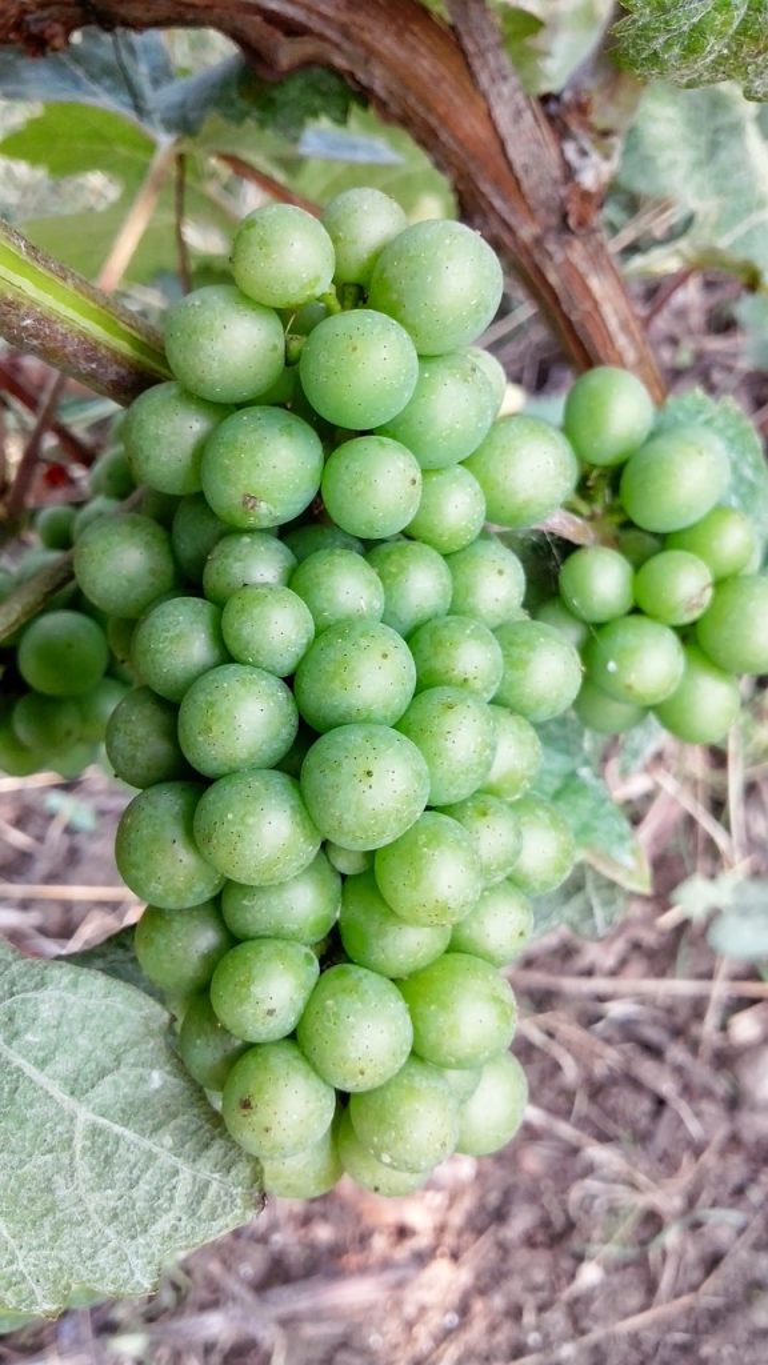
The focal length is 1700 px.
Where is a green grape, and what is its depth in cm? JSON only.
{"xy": [438, 284], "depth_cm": 18.3}
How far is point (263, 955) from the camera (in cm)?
17.7
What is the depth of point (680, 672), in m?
0.217
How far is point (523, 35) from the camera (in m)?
0.234
